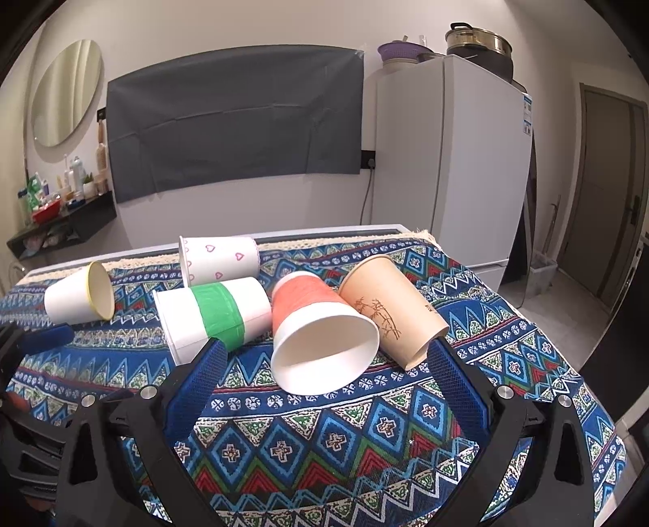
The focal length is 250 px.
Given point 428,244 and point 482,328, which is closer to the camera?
point 482,328

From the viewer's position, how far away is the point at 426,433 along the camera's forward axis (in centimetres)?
13.8

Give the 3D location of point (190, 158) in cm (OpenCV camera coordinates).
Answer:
(-54.2, -45.2, 83.8)

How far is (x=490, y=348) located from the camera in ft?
0.67

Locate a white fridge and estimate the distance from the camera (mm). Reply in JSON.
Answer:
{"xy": [450, 158], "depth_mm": 594}

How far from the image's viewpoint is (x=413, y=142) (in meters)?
0.75

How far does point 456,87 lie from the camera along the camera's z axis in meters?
0.48

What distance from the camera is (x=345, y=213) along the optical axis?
3.773ft

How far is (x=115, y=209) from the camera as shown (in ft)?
2.73

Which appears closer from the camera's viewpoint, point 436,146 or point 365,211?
point 436,146

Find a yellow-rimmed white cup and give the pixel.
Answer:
(77, 296)

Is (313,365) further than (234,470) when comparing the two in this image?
Yes

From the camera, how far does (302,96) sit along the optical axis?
0.83 meters

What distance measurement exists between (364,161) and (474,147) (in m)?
0.55

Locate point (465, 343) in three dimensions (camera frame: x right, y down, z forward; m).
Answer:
(0.142, 0.074, 0.214)

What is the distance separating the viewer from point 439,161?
643 millimetres

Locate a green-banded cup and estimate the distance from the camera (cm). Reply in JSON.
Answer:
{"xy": [215, 311], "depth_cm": 17.1}

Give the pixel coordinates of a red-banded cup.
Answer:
(319,328)

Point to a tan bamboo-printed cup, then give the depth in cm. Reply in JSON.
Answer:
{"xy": [394, 311], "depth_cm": 18.3}

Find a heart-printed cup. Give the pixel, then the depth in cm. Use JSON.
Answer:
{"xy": [219, 259], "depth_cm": 25.4}

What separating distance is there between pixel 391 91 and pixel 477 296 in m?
0.91

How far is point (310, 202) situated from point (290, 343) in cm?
98.6

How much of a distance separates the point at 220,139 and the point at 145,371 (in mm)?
937
